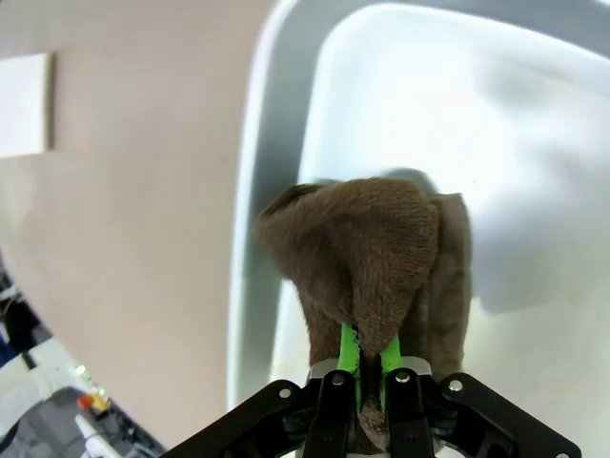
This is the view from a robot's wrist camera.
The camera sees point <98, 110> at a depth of 23cm.
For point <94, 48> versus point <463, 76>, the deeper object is point <94, 48>.
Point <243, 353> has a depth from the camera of 19cm.
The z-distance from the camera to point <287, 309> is 19cm.
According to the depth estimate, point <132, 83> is 20cm from the camera.
